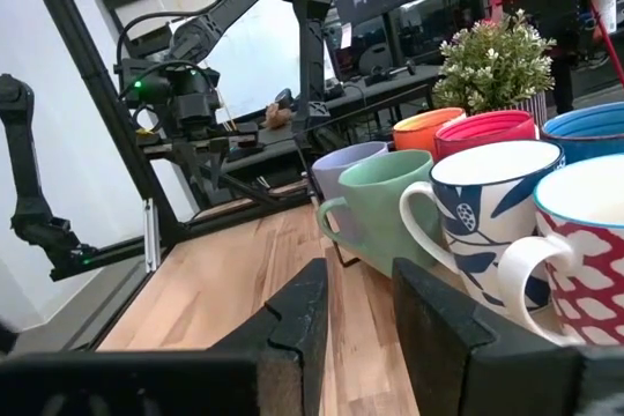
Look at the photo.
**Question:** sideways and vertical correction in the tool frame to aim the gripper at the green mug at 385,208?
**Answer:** Right 38 mm and down 55 mm.

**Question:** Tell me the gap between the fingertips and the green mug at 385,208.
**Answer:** 213 mm.

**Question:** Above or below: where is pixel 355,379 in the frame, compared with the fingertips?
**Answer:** Below.

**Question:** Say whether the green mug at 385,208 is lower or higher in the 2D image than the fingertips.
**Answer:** Higher.

